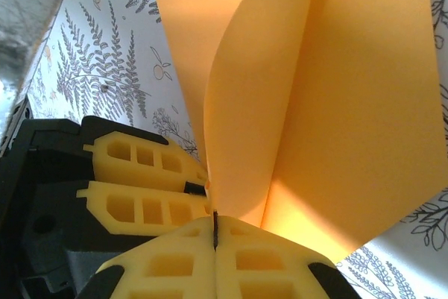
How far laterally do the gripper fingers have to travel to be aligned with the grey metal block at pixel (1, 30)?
left: 3.6 centimeters
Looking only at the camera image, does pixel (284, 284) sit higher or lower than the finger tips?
lower
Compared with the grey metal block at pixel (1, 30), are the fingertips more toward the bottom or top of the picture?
bottom
